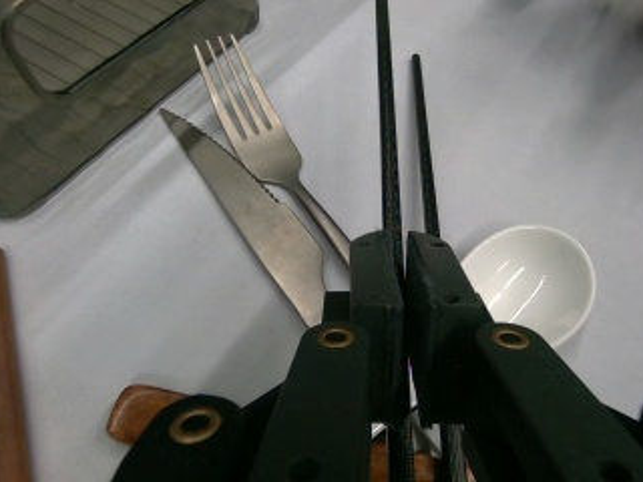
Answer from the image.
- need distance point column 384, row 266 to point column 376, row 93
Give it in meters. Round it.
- They're about 0.14 meters apart.
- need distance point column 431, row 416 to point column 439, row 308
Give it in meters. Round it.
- They're about 0.02 meters apart.
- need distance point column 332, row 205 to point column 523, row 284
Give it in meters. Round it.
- They're about 0.08 meters apart.
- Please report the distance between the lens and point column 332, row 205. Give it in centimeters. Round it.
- Around 17 centimeters.
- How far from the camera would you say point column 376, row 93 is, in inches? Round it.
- I'd say 8 inches.
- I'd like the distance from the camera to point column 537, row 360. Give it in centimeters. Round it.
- Maybe 6 centimeters.
